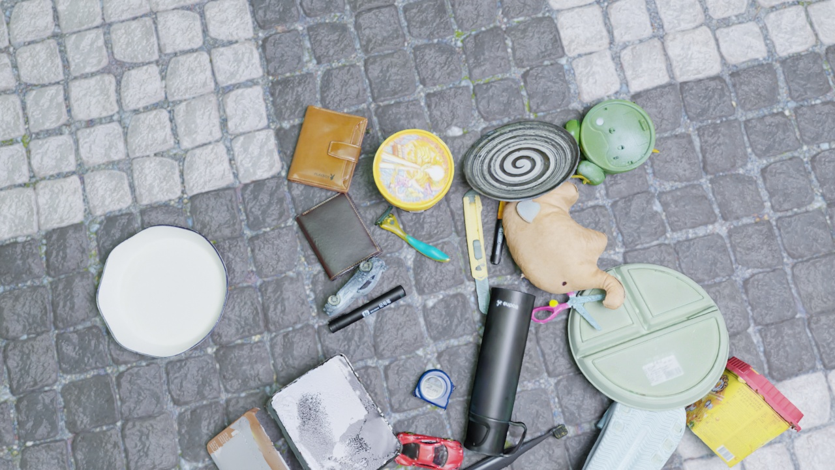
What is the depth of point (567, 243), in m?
0.870
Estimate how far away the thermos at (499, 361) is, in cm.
90.3
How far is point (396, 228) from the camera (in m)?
0.940
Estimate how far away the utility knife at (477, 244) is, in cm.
95.9
